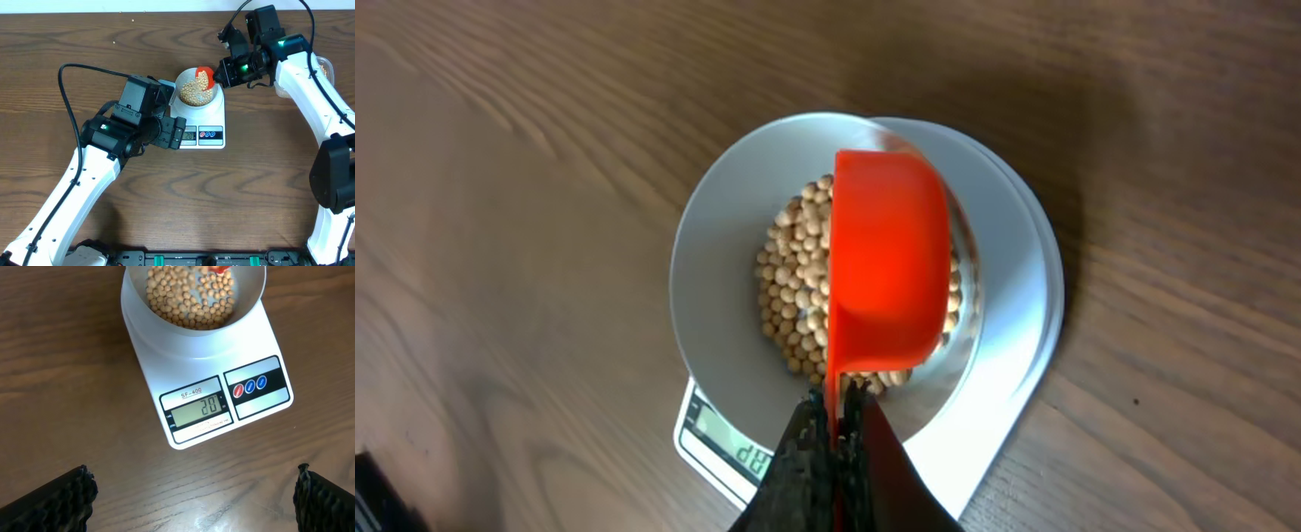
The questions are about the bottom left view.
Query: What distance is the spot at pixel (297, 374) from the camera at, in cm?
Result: 28.6 centimetres.
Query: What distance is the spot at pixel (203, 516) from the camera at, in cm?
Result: 26.3 centimetres.
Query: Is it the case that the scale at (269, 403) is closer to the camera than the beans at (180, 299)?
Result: No.
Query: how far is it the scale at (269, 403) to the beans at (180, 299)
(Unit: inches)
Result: 5.7 inches.
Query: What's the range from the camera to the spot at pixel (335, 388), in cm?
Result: 28.8 centimetres.
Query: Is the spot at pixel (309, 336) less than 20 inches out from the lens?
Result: Yes.
